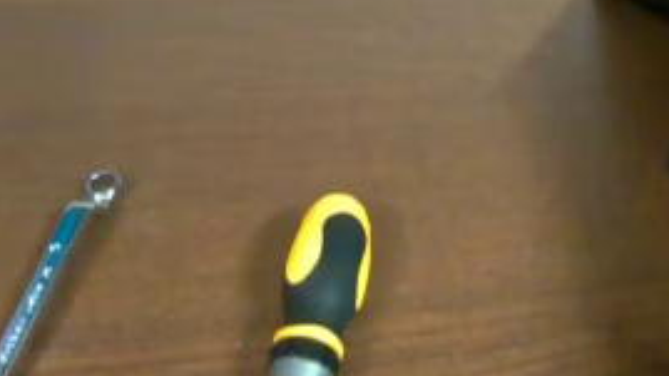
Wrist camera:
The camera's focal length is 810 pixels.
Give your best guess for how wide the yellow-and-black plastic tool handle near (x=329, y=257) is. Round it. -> 3 centimeters
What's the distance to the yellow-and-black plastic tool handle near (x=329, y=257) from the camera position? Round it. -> 29 centimeters
